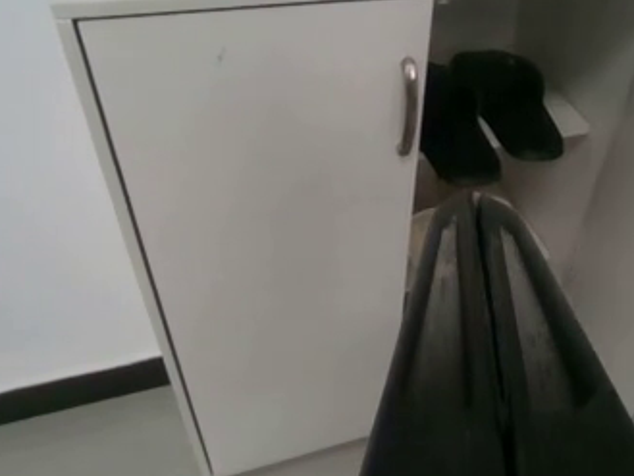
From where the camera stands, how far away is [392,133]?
48.1 cm

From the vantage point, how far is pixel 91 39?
379mm

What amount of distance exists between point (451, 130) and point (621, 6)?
19.0 centimetres

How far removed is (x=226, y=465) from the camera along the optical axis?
0.73m

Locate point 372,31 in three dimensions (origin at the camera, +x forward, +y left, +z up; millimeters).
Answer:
(419, -38, 137)

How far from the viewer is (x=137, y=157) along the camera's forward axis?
437 mm

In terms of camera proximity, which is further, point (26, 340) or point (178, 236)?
point (26, 340)

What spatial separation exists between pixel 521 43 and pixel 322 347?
0.43 m

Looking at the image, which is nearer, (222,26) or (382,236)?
(222,26)

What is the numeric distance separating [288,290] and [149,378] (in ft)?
1.65

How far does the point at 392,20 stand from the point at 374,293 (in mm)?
272

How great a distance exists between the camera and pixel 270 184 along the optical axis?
483 mm

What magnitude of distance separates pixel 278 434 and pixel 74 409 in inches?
15.84

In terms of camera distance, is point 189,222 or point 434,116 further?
point 434,116

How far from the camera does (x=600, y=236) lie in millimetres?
657

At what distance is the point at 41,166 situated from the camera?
0.73 meters

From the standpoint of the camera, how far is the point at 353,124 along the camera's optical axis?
46.6 cm

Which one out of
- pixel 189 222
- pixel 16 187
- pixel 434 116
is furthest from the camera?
pixel 16 187

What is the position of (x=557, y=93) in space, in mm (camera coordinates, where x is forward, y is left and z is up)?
(671, -267, 162)

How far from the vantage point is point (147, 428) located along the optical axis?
0.95m

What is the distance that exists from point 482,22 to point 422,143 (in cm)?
24.9

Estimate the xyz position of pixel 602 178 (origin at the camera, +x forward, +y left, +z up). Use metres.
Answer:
(0.634, -0.302, 0.064)

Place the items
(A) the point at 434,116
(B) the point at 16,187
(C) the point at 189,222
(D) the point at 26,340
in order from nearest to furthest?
(C) the point at 189,222 < (A) the point at 434,116 < (B) the point at 16,187 < (D) the point at 26,340
